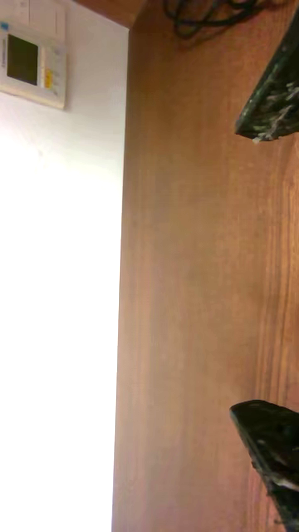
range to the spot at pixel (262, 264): 11.5 inches
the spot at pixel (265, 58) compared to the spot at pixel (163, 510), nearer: The spot at pixel (265, 58)
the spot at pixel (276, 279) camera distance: 10.9 inches
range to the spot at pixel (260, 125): 3.4 inches
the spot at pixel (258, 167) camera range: 11.8 inches
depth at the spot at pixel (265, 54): 11.6 inches
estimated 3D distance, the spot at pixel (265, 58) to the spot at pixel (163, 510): 25.9 inches
